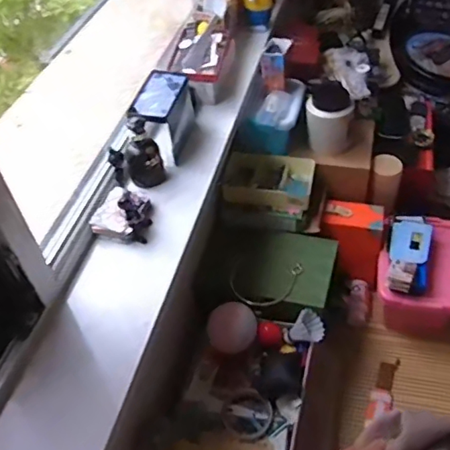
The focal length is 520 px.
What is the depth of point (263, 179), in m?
1.188
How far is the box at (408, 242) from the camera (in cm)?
122.0
